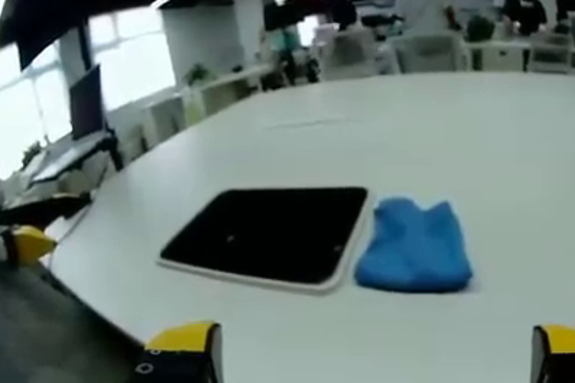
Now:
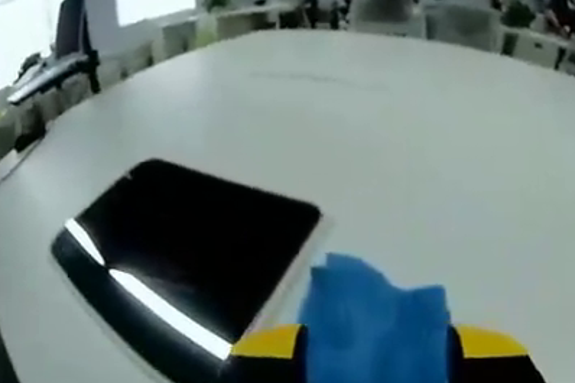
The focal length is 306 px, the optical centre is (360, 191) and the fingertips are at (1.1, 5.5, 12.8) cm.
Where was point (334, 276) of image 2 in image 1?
[386, 209]
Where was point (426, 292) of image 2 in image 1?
[439, 206]
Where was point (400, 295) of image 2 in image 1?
[424, 211]
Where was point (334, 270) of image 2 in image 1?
[385, 207]
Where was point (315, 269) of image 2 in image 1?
[375, 209]
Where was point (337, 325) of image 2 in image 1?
[394, 228]
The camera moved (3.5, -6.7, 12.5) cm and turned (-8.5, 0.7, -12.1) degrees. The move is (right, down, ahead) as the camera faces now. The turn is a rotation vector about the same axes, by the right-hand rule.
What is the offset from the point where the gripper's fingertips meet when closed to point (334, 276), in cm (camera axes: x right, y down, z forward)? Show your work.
In image 1: (386, 209)
Lens distortion: small
Corrected for the turn = (386, 209) rotated by (8.5, -0.7, 12.1) degrees = (383, 169)
Shift in y = 169 - 276 = -107 px
Pixels from centre = 169 - 191 = -22 px
Depth = (focal length × move down - pixels from centre × move ahead) / shift = (306 × (-6.7) - (-22) × 12.5) / (-107) = (-2050.2 - (-275)) / (-107) = -1775.2 / (-107) = 16.6 cm
Right of the camera ≈ -1.5 cm
Down from the camera ≈ 4.8 cm
Offset = (right, down, depth) - fingertips = (-1.5, 4.8, 16.6) - (1.1, 5.5, 12.8) = (-2.6, -0.7, 3.8) cm
Is that point where the fingertips would close? no
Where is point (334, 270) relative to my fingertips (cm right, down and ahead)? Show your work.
In image 1: (385, 207)
Lens distortion: small
Corrected for the turn = (385, 207) rotated by (8.5, -0.7, 12.1) degrees = (382, 166)
Shift in y = 166 - 270 = -104 px
Pixels from centre = 166 - 191 = -25 px
Depth = (focal length × move down - pixels from centre × move ahead) / shift = (306 × (-6.7) - (-25) × 12.5) / (-104) = (-2050.2 - (-312.5)) / (-104) = -1737.7 / (-104) = 16.7 cm
Right of the camera ≈ -1.5 cm
Down from the camera ≈ 4.5 cm
Offset = (right, down, depth) - fingertips = (-1.5, 4.5, 16.7) - (1.1, 5.5, 12.8) = (-2.6, -1.0, 3.9) cm
Is that point where the fingertips would close? no
